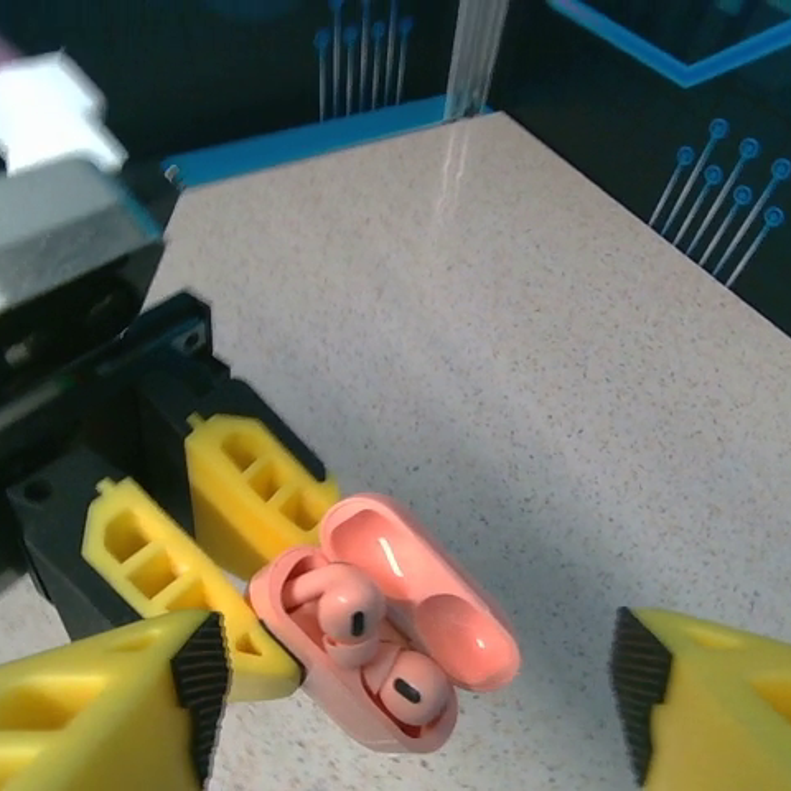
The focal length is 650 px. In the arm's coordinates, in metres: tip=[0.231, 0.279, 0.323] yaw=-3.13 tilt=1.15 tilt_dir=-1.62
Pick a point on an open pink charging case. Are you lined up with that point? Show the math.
Open pink charging case: at (424, 618)
Where the gripper would land if it went straight down: (379, 749)
Error right in the picture ~ 0.009 m
Error up in the picture ~ 0.026 m
Picture right, in the arm's axes = (cos(yaw), sin(yaw)) = (cos(-3.13), sin(-3.13)) = (-1.000, -0.012)
Picture up, in the arm's axes = (-sin(yaw), cos(yaw)) = (0.012, -1.000)
Move = error right * picture right + error up * picture up = 0.009 * (-1.000, -0.012) + 0.026 * (0.012, -1.000) = (-0.009, -0.026) m
Goal = tip + move = (0.231, 0.279) + (-0.009, -0.026) = (0.222, 0.253) m
Length of the move = sqrt((-0.009)**2 + (-0.026)**2) = 0.028 m
Lined up (within 0.02 m)? 0.028 >= 0.02, so no
